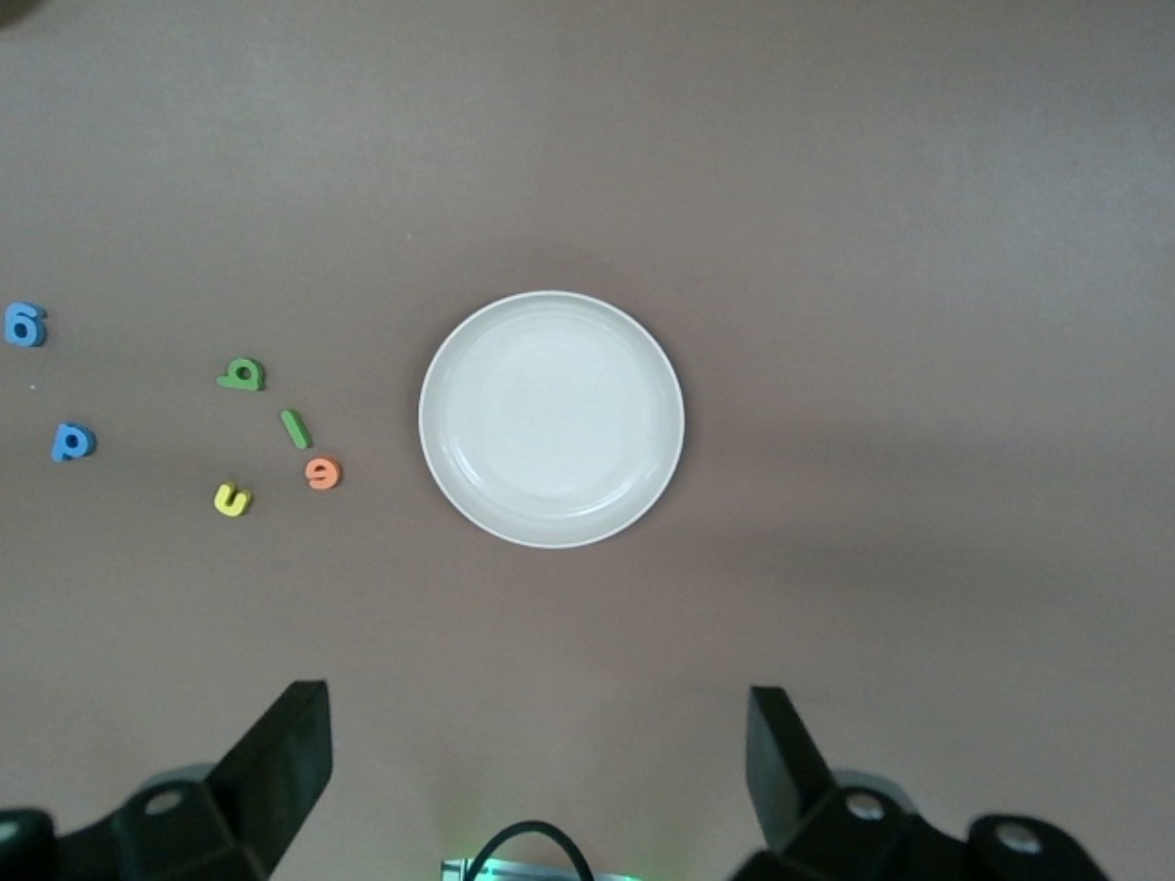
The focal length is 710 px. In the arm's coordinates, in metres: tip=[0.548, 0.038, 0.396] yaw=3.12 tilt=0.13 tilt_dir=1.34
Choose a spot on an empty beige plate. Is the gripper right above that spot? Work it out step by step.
Empty beige plate: at (551, 419)
Where the gripper would land: (586, 398)
Error right in the picture ≈ -0.028 m
Error up in the picture ≈ -0.017 m
Picture right, in the arm's axes = (cos(yaw), sin(yaw)) = (cos(3.12), sin(3.12)) = (-1.000, 0.022)
Picture up, in the arm's axes = (-sin(yaw), cos(yaw)) = (-0.022, -1.000)
Move = error right · picture right + error up · picture up = -0.028 · (-1.000, 0.022) + (-0.017) · (-0.022, -1.000) = (0.028, 0.016) m
New position = tip + move = (0.548, 0.038) + (0.028, 0.016) = (0.576, 0.054) m
Length of the move = √(0.028² + 0.016²) = 0.032 m
Lined up (within 0.02 m)? 0.032 ≥ 0.02, so no
